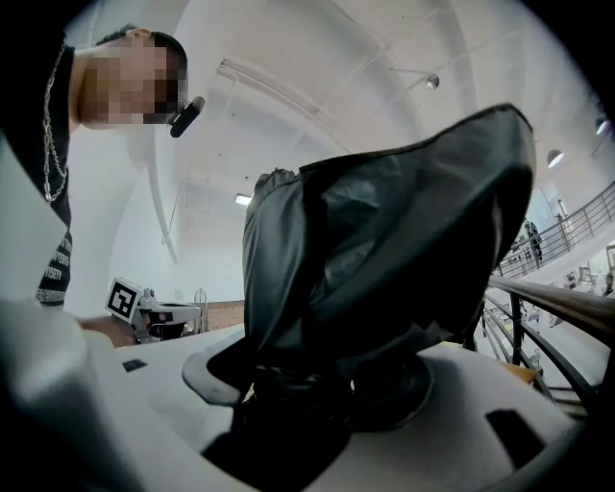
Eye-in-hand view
From the lens, the point at (192, 291) is about 6.9ft away.
Looking at the point at (266, 159) and the point at (220, 295), the camera sits closer to the point at (266, 159).
The depth at the point at (193, 250) is 7.4ft.
By my estimate, the point at (232, 176) is 6.6ft from the camera.
The estimated depth of the point at (317, 134) from the camera is 5.6ft.
From the point at (192, 291) to the point at (220, 295) it is 1.7ft.
The camera is separated from the point at (190, 269) by 7.1ft.
